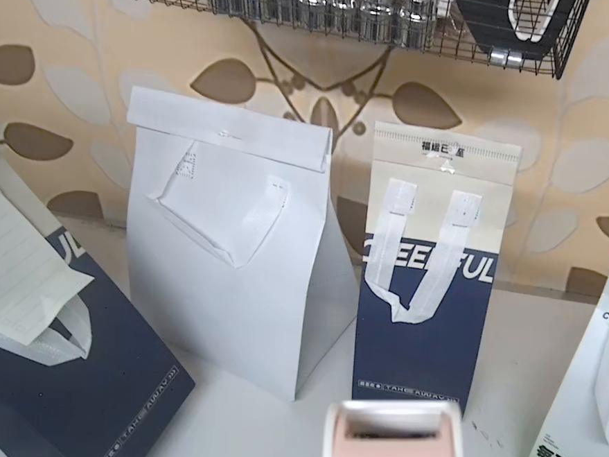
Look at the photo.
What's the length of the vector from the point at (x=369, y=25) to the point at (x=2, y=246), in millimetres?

Roughly 324 mm

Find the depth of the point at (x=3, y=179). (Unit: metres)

Roughly 0.429 m

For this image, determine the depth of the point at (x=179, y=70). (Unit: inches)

Roughly 24.7 in

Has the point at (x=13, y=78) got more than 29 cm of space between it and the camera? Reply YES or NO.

YES

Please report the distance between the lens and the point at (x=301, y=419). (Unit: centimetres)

Roughly 48.5 cm

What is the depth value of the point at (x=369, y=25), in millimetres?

Roughly 381 mm

